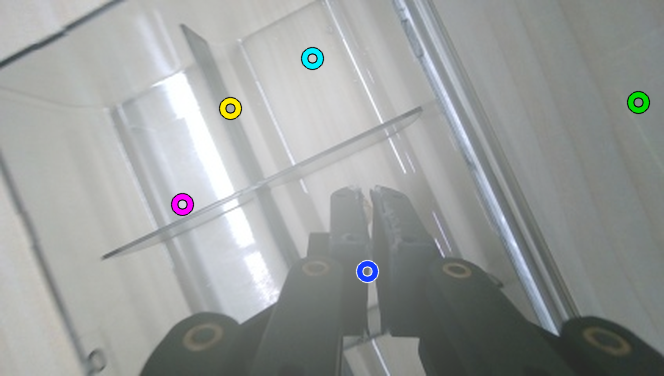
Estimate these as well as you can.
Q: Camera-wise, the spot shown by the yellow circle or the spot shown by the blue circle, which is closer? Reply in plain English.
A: Depth-wise, of the spot shown by the yellow circle and the spot shown by the blue circle, the nearer is the spot shown by the blue circle.
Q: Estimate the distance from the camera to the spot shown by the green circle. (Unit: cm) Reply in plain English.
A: Relative to the camera, the spot shown by the green circle sits at a depth of 11.9 centimeters.
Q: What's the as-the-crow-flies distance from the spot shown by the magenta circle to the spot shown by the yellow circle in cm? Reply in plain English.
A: From the spot shown by the magenta circle to the spot shown by the yellow circle it is 4.4 centimeters.
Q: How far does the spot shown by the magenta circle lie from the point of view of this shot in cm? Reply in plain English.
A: The spot shown by the magenta circle has a depth from the camera of 14.1 centimeters.
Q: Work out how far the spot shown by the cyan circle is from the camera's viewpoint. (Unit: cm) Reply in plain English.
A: Relative to the camera, the spot shown by the cyan circle sits at a depth of 13.3 centimeters.
